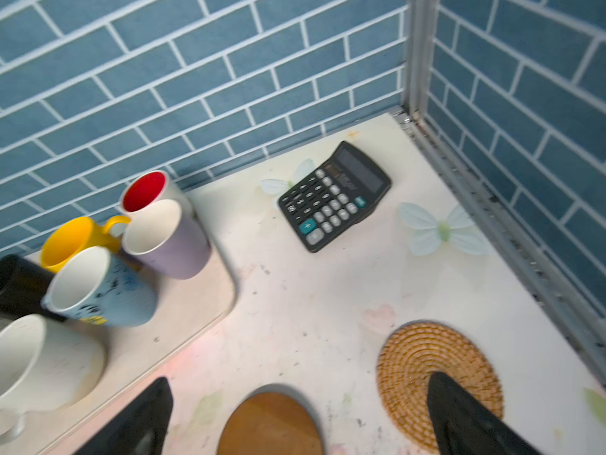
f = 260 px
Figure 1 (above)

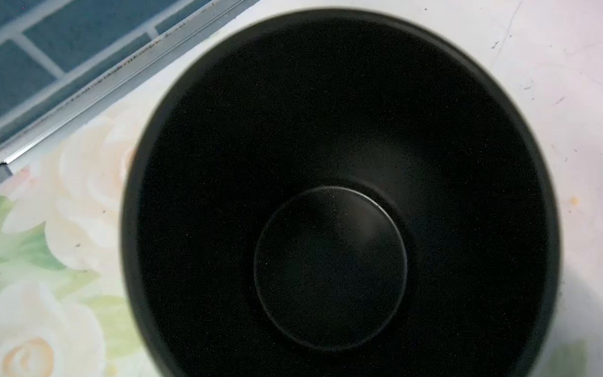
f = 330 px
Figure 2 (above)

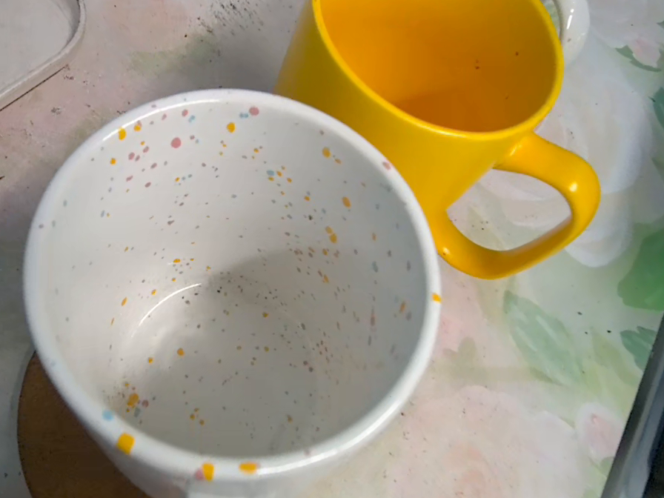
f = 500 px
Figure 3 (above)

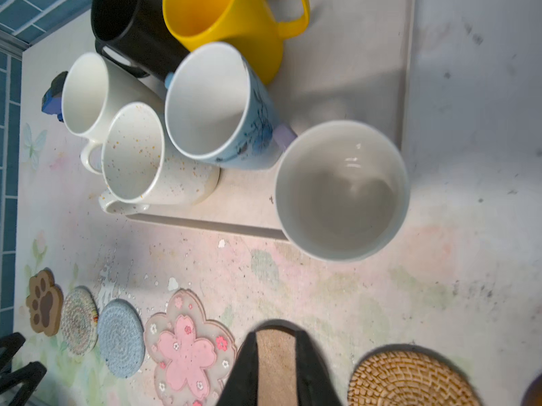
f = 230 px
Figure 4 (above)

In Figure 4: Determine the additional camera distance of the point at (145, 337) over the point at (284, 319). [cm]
The point at (145, 337) sits 8.1 centimeters further back.

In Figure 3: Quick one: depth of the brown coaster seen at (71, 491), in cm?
Depth: 15.9 centimeters.

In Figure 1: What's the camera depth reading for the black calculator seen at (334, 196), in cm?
About 39.1 centimeters from the camera.

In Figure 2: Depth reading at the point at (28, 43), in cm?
Estimated at 22.1 centimeters.

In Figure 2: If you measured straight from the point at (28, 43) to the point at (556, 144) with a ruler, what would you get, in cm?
The distance is about 30.7 centimeters.

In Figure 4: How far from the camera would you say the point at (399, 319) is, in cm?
20.4 centimeters.

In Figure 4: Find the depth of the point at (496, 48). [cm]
19.1 centimeters from the camera.

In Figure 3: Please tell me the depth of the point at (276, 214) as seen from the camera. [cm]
About 14.3 centimeters from the camera.

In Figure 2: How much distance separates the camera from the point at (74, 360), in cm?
Roughly 14.7 centimeters.

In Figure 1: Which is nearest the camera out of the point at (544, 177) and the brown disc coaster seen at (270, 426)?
The nearer one is the brown disc coaster seen at (270, 426).

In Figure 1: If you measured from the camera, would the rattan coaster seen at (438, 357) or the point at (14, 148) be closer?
The rattan coaster seen at (438, 357), by the look of it.

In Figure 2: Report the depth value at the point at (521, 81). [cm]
I'd say 18.2 centimeters.

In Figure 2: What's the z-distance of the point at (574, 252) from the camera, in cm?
That's 15.2 centimeters.

